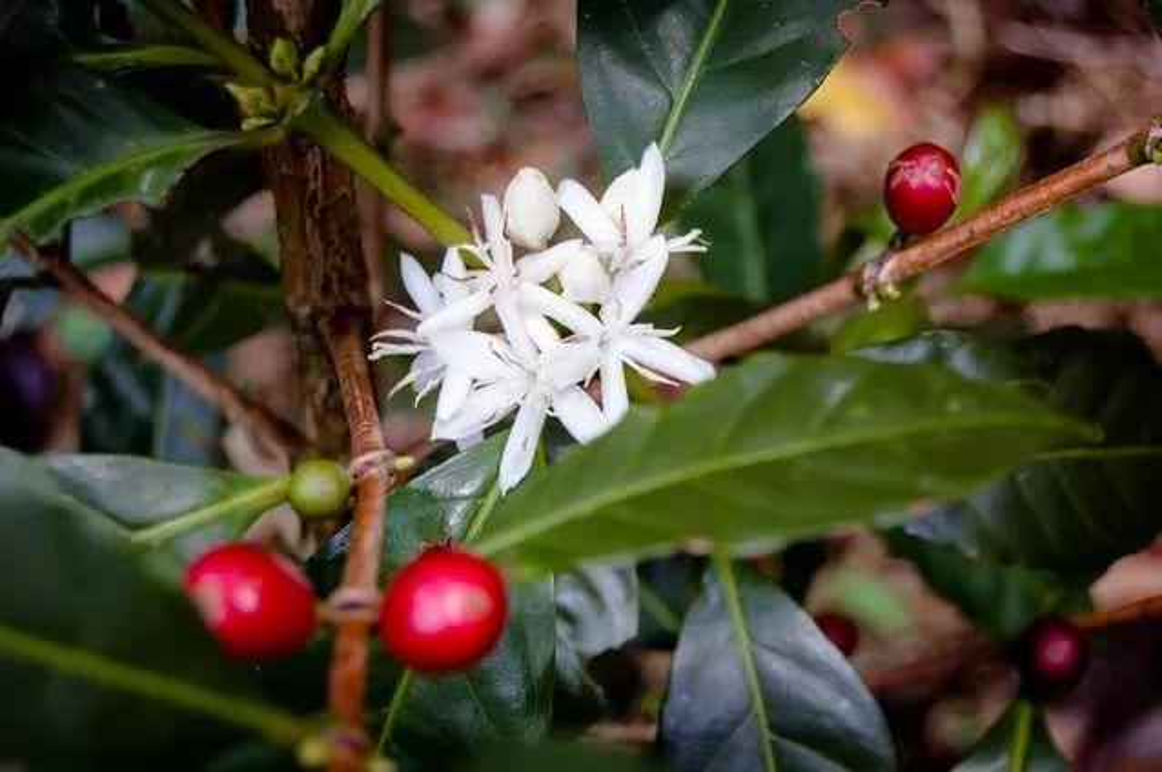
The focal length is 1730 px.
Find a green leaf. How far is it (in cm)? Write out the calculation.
Location: (771, 459)
Endpoints: (487, 525), (1082, 426)
Apparent size = sqrt((1082 - 487)^2 + (525 - 426)^2) = 603 px
Real size: about 5.9 cm
Distance = focal length * real size / apparent size = 1730 * 5.9 / 603 = 16.9 cm
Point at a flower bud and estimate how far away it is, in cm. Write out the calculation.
Location: (530, 210)
Endpoints: (527, 168), (534, 248)
Apparent size = sqrt((534 - 527)^2 + (248 - 168)^2) = 80 px
Real size: about 1.0 cm
Distance = focal length * real size / apparent size = 1730 * 1.0 / 80 = 21.6 cm
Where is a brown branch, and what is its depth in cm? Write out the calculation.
Location: (166, 350)
Endpoints: (13, 237), (301, 452)
Apparent size = sqrt((301 - 13)^2 + (452 - 237)^2) = 359 px
Real size: about 5.4 cm
Distance = focal length * real size / apparent size = 1730 * 5.4 / 359 = 26.0 cm
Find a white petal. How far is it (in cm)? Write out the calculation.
Location: (645, 197)
Endpoints: (634, 244), (656, 144)
Apparent size = sqrt((656 - 634)^2 + (244 - 144)^2) = 102 px
Real size: about 1.4 cm
Distance = focal length * real size / apparent size = 1730 * 1.4 / 102 = 23.7 cm
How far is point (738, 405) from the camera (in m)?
0.172
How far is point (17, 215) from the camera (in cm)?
21.2
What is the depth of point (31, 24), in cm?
22.4
